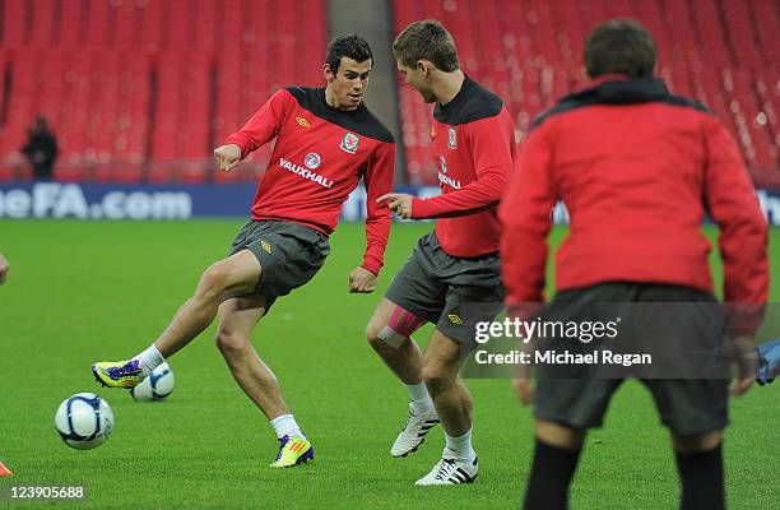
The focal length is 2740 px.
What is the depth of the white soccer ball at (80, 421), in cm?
1391.4
